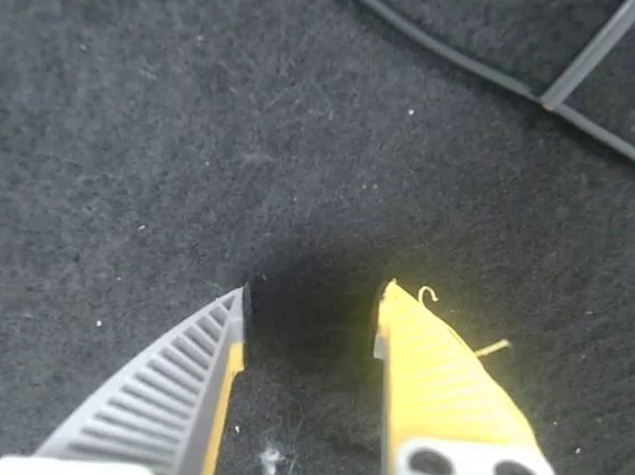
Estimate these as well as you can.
From the viewpoint of this photo, pixel column 608, row 253 is 12.6 cm away.
Between pixel column 30, row 248 and pixel column 434, row 410, the nearer to the camera turns out to be pixel column 434, row 410.
The image puts pixel column 315, row 57 at a depth of 10.4 cm.
The camera is separated from pixel column 308, row 332 by 12.7 cm.
